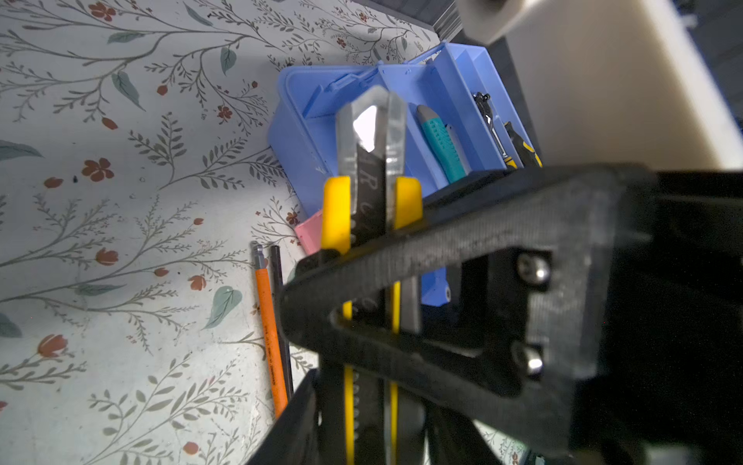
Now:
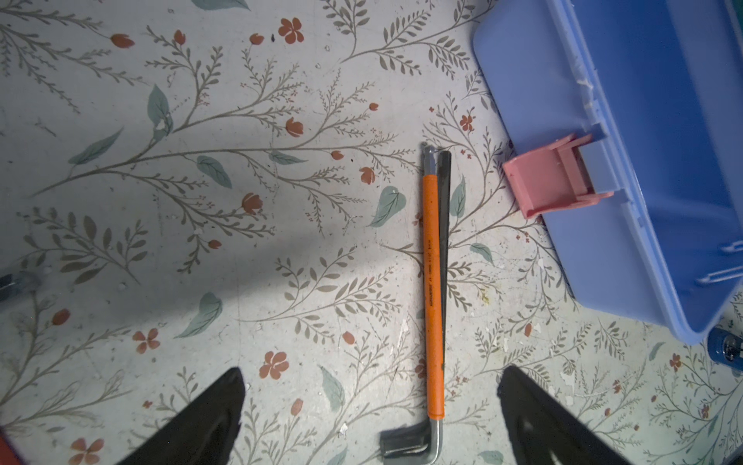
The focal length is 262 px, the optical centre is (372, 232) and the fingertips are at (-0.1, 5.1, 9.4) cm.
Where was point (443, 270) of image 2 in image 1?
[284, 346]
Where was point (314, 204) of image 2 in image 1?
[137, 325]
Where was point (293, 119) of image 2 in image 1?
[105, 250]
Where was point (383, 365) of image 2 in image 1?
[235, 460]
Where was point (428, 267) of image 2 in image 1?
[268, 349]
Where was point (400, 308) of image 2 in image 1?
[247, 396]
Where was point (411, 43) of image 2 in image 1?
[231, 164]
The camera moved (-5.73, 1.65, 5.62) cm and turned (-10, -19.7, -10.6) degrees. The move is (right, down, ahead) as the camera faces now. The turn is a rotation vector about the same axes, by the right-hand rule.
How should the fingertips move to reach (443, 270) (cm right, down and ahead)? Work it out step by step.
Match in image 1: (284, 346)
Lens distortion: small
With the camera's turn undone = (284, 346) rotated by (10, 19.7, 10.6) degrees = (366, 282)
Shift in x = 366 - 443 = -77 px
Pixels from centre = 366 - 372 = -6 px
Depth = (focal length * move right - pixels from centre * move ahead) / shift = (262 * (-5.73) - (-6) * 5.62) / (-77) = (-1501.26 - (-33.72)) / (-77) = -1467.54 / (-77) = 19.1 cm
Right of the camera: about 5.2 cm
Down from the camera: about 2.6 cm
From the fingertips = (right, down, depth) - fingertips = (5.2, 2.6, 19.1) - (-0.1, 5.1, 9.4) = (5.3, -2.5, 9.7) cm
Would closing now pinch that exact spot? no
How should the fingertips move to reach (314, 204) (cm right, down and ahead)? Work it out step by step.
Match in image 1: (137, 325)
Lens distortion: small
With the camera's turn undone = (137, 325) rotated by (10, 19.7, 10.6) degrees = (263, 236)
Shift in x = 263 - 314 = -51 px
Pixels from centre = 263 - 372 = -109 px
Depth = (focal length * move right - pixels from centre * move ahead) / shift = (262 * (-5.73) - (-109) * 5.62) / (-51) = (-1501.26 - (-612.58)) / (-51) = -888.68 / (-51) = 17.4 cm
Right of the camera: about -3.8 cm
Down from the camera: about -1.7 cm
From the fingertips = (right, down, depth) - fingertips = (-3.8, -1.7, 17.4) - (-0.1, 5.1, 9.4) = (-3.7, -6.8, 8.0) cm
Would closing now pinch that exact spot? no
